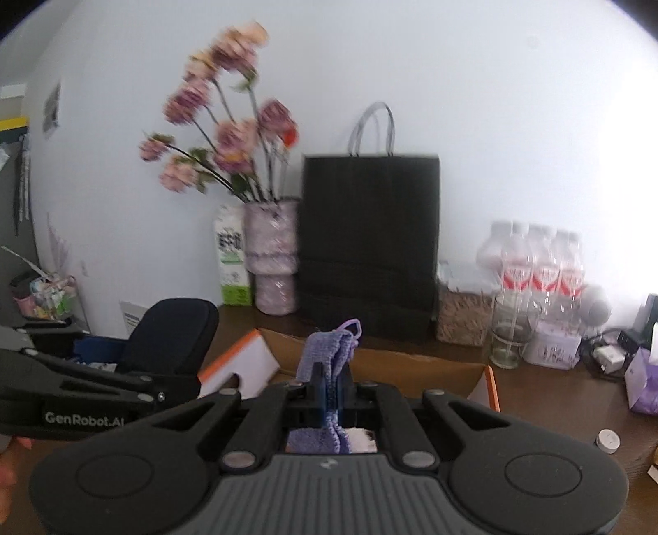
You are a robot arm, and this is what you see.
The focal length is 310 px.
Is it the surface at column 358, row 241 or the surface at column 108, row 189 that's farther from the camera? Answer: The surface at column 108, row 189
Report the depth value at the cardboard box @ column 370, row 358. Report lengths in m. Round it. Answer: Approximately 0.40 metres
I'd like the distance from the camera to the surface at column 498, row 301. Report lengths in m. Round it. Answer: Approximately 0.48 metres
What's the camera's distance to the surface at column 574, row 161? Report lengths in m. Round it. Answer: Approximately 0.40 metres
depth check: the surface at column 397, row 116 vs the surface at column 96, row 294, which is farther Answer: The surface at column 96, row 294
